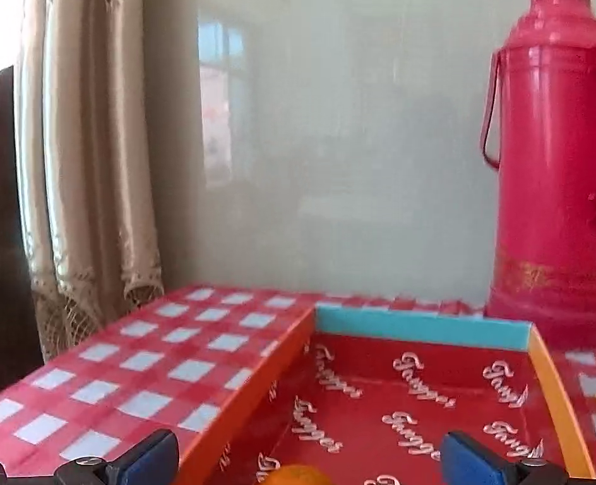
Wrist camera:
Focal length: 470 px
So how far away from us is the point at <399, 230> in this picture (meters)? Approx. 0.580 m.
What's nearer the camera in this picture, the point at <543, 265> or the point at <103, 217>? The point at <543, 265>.
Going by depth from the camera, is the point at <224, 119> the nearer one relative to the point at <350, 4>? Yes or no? No.
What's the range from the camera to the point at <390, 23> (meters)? Approx. 0.543 m.
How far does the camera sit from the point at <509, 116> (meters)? Approx. 0.408 m.
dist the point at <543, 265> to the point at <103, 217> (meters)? Approx. 0.551 m.
